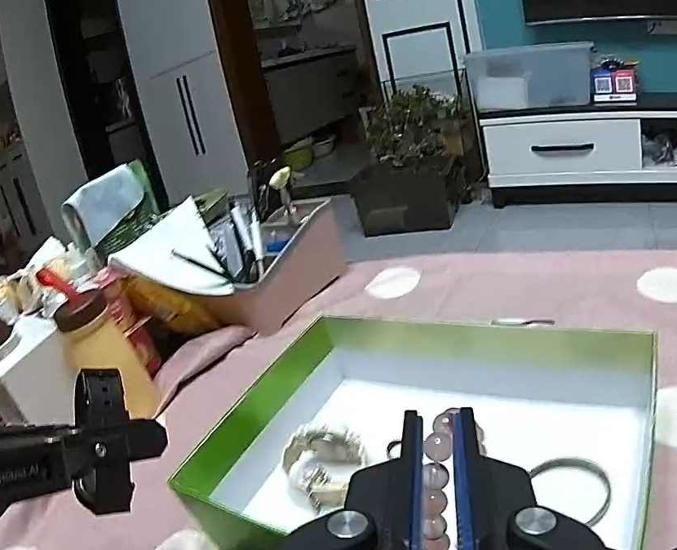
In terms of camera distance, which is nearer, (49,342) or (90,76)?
(49,342)

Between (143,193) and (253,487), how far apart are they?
0.552m

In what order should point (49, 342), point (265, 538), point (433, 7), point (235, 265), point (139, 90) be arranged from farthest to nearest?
point (139, 90) > point (433, 7) > point (235, 265) > point (49, 342) > point (265, 538)

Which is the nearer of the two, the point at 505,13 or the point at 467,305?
the point at 467,305

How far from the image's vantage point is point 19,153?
327.2 cm

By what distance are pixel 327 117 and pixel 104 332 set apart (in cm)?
346.2

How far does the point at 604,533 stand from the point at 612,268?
35.1cm

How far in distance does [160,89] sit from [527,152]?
2.264m

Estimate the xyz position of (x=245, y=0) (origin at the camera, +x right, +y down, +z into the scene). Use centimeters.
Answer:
(-60.9, -158.6, 260.3)

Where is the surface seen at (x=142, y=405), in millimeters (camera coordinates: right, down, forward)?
(-212, 132, 491)

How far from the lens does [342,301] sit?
60.8cm

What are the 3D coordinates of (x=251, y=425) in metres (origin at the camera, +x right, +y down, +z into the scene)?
(-0.068, 0.110, 0.361)

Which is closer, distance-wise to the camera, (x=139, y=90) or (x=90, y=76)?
(x=139, y=90)

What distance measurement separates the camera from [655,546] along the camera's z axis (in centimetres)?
21.9

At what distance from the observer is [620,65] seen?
156.1cm

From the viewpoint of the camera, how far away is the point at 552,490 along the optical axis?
283mm

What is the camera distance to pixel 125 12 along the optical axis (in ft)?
8.949

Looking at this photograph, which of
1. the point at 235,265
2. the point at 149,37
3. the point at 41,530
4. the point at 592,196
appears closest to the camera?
the point at 41,530

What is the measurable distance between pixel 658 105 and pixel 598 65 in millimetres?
293

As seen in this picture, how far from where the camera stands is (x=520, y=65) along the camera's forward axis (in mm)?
1637

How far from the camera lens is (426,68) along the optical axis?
81.53 inches

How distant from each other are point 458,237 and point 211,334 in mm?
1359

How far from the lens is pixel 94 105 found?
3.666 metres
